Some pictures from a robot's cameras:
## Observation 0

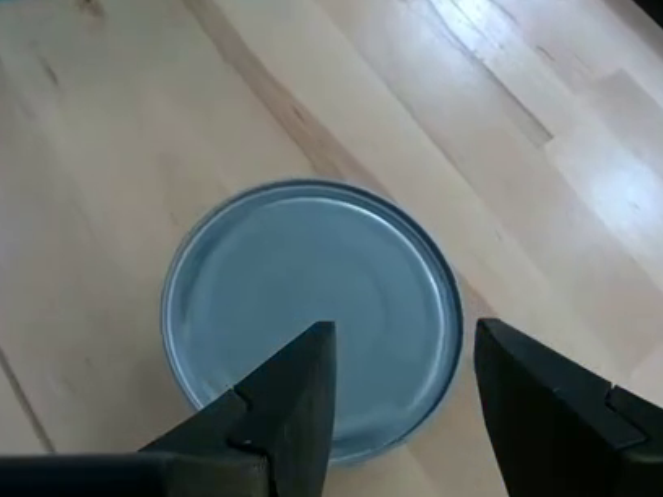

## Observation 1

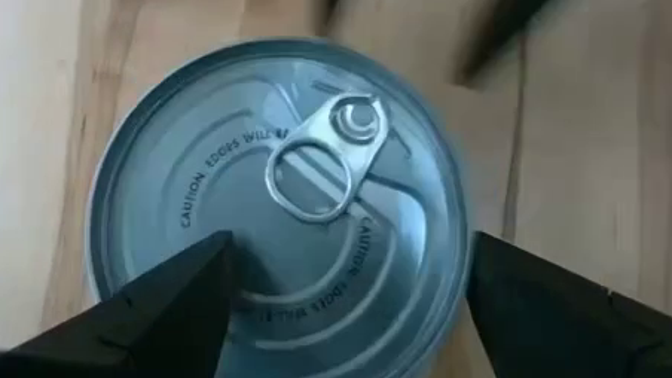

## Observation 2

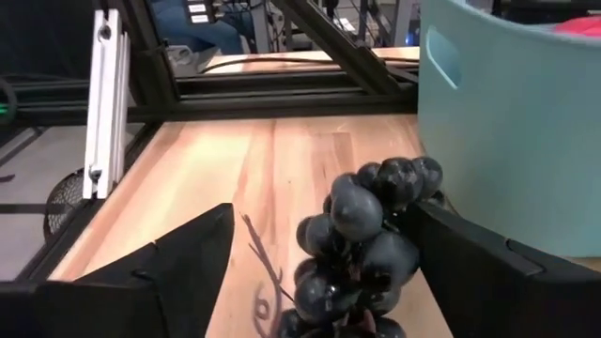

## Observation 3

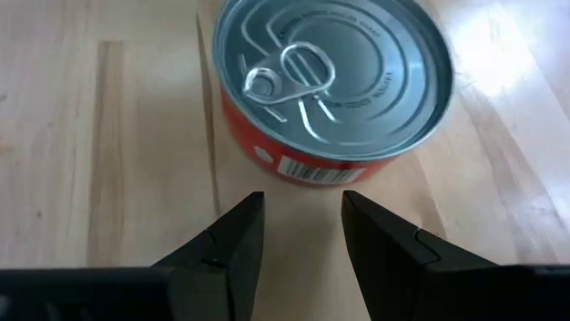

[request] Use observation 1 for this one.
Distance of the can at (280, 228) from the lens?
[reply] 10.1 centimetres
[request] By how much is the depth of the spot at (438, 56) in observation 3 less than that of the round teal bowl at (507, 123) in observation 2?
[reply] 2.7 centimetres
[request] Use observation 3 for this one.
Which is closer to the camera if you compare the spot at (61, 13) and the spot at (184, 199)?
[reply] the spot at (184, 199)
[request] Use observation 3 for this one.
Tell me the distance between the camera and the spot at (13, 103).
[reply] 11.6 centimetres
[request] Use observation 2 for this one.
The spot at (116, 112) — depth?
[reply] 24.7 centimetres
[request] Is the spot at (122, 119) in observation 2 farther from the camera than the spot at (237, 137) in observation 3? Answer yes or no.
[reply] yes
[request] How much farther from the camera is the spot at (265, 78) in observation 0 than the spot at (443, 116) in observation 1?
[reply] 8.5 centimetres
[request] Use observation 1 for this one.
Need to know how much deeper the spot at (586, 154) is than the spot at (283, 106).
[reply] 3.5 centimetres
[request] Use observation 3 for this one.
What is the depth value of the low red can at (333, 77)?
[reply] 9.7 centimetres
